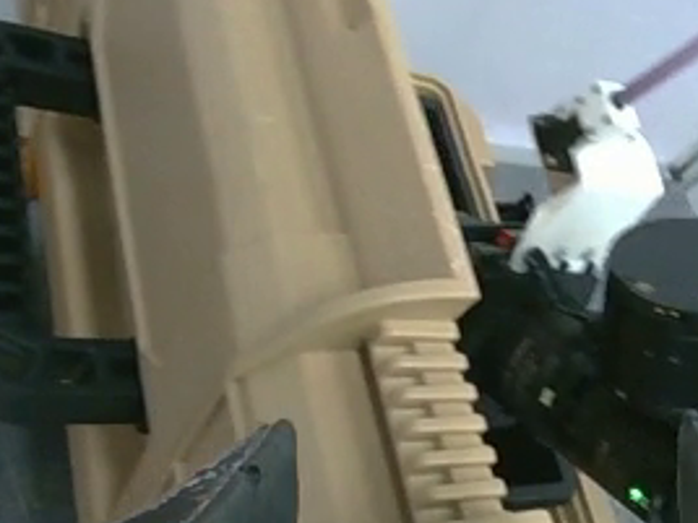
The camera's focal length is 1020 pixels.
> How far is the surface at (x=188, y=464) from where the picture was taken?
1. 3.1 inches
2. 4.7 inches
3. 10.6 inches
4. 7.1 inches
3.
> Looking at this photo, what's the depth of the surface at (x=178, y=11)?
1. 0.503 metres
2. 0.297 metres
2.
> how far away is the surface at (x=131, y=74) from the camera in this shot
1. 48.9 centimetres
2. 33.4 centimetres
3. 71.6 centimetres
2.
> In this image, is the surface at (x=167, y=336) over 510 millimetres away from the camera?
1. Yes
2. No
2.
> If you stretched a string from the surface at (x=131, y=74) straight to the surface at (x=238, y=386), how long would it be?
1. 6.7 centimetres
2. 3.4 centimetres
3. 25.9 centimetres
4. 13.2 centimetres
4.
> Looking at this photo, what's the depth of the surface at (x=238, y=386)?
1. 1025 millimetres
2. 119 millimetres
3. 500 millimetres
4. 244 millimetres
4.
